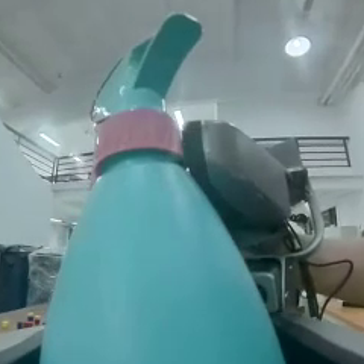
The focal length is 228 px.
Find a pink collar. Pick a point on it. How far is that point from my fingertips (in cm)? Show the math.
Where the fingertips would meet: at (177, 318), depth: about 11.0 cm
Pink collar: at (138, 138), depth: about 7.3 cm
Ahead = object depth - fingertip depth = 7.3 - 11.0 = -3.7 cm
Right of the fingertips: about -1.6 cm
Down from the fingertips: about -7.8 cm
Distance = sqrt(ahead^2 + right^2 + down^2) = sqrt((-3.7)^2 + (-1.6)^2 + (-7.8)^2) = 8.8 cm
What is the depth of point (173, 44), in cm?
8.1
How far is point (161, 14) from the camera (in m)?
3.192
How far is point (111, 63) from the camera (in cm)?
441.1
